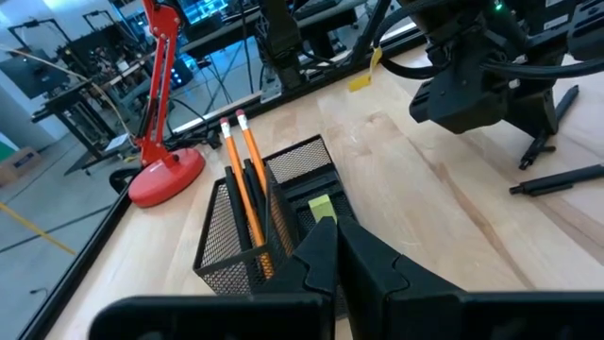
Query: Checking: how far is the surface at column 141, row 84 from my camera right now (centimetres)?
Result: 387.3cm.
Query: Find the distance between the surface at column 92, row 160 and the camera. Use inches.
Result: 153.3in.
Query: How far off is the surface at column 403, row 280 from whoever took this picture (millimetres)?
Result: 62mm.
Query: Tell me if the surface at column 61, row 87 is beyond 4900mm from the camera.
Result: No.
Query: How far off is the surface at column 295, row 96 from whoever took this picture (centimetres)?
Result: 64.1cm.
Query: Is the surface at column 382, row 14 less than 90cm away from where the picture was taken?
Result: Yes.
